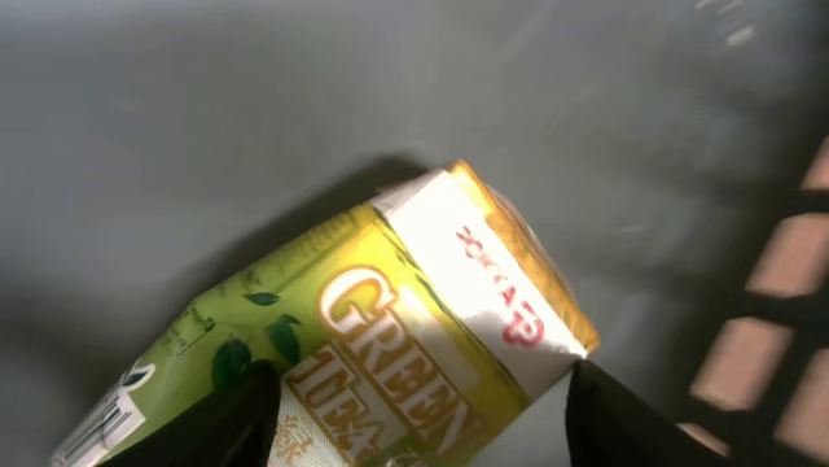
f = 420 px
How far to the left or right of where the gripper is pointing is the barcode at column 113, row 419? In cm, please.

left by 6.0

gripper-frame offset to the packet at column 412, row 318? In cm, please.

right by 0.0, up by 1.8 and forward by 0.0

